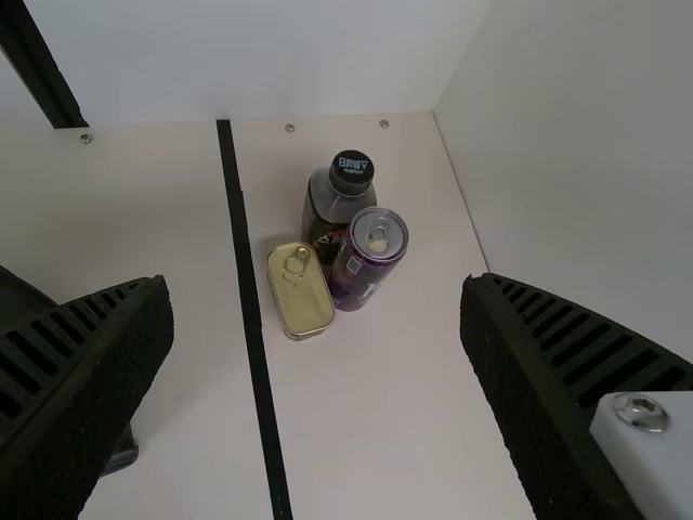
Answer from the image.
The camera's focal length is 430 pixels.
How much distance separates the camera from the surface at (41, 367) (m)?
Roughly 0.073 m.
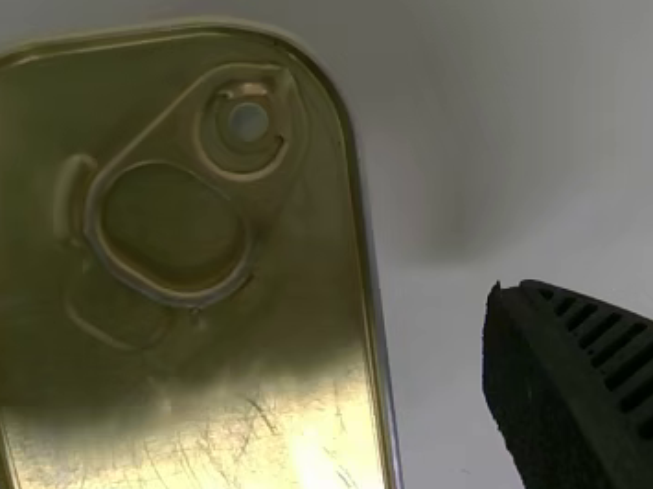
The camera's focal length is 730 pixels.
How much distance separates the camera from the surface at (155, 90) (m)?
Roughly 0.089 m.
